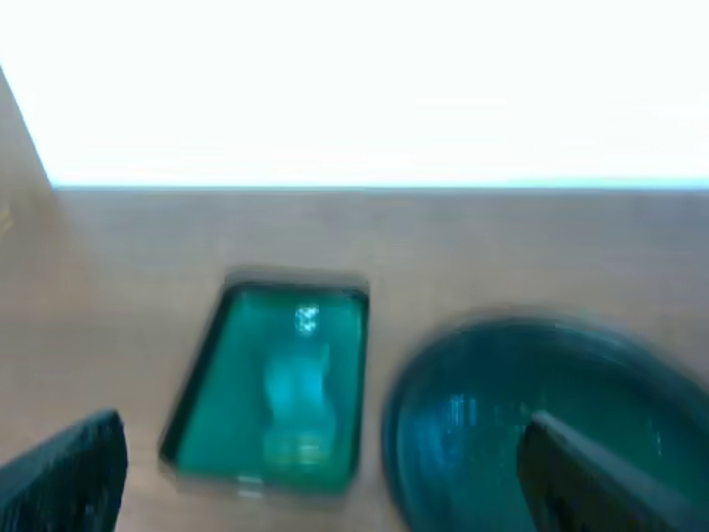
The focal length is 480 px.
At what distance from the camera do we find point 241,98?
0.787 metres

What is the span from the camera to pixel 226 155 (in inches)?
33.61

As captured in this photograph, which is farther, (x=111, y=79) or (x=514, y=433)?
(x=111, y=79)

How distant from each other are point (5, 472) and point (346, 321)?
0.550 metres

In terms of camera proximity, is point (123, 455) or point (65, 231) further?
point (65, 231)

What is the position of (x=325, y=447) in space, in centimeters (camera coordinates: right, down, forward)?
(-2.8, 17.5, 46.2)

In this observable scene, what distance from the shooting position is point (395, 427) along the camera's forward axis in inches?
19.49

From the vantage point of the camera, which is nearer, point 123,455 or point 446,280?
point 123,455

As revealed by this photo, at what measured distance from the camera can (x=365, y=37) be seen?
732mm

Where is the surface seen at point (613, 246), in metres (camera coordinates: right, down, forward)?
(0.391, -0.030, 0.750)

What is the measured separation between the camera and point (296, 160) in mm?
861

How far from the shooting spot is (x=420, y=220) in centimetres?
79.6

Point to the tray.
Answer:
[587, 429]

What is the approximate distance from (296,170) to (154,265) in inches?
12.32

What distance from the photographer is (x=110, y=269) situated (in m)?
0.685

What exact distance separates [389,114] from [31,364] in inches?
25.04

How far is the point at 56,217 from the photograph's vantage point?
0.788 meters

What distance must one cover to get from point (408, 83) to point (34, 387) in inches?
26.62
